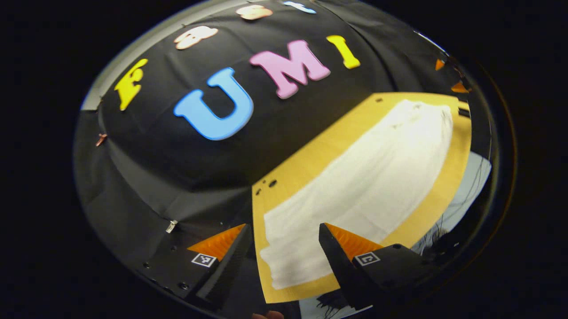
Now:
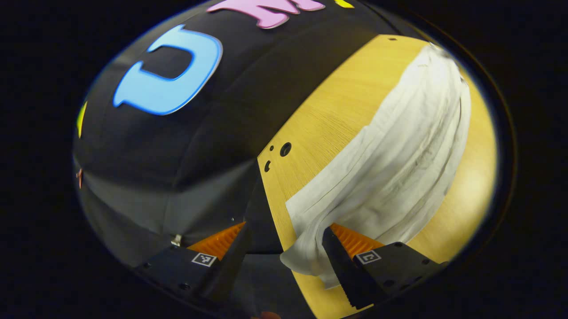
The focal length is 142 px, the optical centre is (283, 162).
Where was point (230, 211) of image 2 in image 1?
[221, 216]
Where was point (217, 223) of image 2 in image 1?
[208, 222]
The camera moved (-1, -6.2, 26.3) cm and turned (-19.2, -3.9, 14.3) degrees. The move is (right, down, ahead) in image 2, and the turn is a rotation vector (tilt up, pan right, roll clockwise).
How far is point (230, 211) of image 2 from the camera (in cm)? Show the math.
In image 1: (221, 216)
Lens distortion: too large to triangulate
Estimated depth: about 51.3 cm
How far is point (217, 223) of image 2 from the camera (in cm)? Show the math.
In image 1: (208, 222)
Lens distortion: too large to triangulate
Estimated depth: about 48.1 cm
